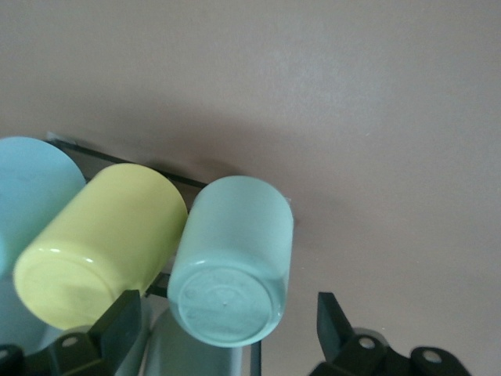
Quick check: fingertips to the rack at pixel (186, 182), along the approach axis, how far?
13.6 centimetres

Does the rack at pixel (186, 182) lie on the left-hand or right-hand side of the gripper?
left

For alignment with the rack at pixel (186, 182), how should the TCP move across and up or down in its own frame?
5.1 centimetres left; 5.1 centimetres up

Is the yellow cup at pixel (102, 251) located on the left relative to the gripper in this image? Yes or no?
yes

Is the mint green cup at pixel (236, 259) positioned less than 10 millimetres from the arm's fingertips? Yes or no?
no

